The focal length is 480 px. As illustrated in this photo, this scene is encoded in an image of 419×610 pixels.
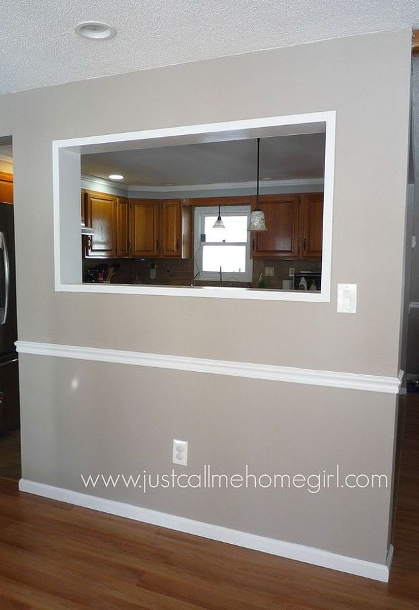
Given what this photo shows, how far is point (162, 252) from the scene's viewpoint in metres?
6.08

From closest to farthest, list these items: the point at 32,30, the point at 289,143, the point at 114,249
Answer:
1. the point at 32,30
2. the point at 289,143
3. the point at 114,249

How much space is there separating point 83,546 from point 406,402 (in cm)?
374

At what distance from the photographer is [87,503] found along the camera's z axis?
277cm

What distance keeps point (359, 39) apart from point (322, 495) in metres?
2.01

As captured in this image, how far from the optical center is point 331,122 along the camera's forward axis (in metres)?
2.09

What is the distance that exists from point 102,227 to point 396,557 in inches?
174

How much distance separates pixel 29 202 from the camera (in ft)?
9.23

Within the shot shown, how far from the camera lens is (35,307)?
287 centimetres

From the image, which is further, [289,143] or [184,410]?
[289,143]

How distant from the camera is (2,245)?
3.60m

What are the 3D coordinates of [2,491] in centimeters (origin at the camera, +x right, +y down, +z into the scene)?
(-126, 113, 294)

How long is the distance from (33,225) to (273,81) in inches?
61.1

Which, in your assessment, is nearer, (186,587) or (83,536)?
(186,587)

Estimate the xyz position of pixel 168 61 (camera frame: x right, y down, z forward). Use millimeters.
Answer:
(-199, -1175, 2336)

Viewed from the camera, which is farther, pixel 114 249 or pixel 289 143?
pixel 114 249

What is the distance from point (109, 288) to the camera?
104 inches

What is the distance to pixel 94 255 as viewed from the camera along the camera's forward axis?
5422 mm

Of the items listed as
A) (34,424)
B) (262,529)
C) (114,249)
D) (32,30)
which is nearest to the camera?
(32,30)

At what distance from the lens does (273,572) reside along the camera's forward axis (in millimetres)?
2191

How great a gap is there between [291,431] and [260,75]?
5.42 feet

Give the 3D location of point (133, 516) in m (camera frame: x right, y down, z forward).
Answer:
(-0.41, 1.15, 2.64)

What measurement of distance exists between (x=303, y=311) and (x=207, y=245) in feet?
13.4
